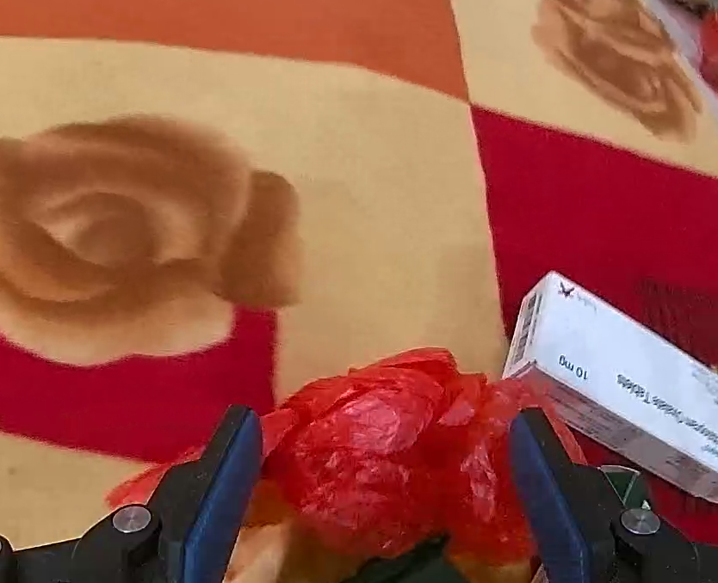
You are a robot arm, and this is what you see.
<question>Please report the distance between the lens and the red bag located at (x=392, y=462). (in mm)</question>
<answer>123 mm</answer>
<question>Please report the distance between the lens and the bed located at (x=133, y=73). (in mm)</question>
<answer>207 mm</answer>
<question>Please report the distance between the lens and the spot at pixel (x=52, y=322). (in mm)</question>
<answer>155 mm</answer>
<question>Please report the distance between the lens and the spot at pixel (x=93, y=332). (in mm)</question>
<answer>158 mm</answer>
<question>Please report the distance between the lens and the spot at pixel (x=66, y=164). (in mm)</question>
<answer>181 mm</answer>
<question>Please report the distance between the lens and the spot at pixel (x=77, y=518). (in mm)</question>
<answer>132 mm</answer>
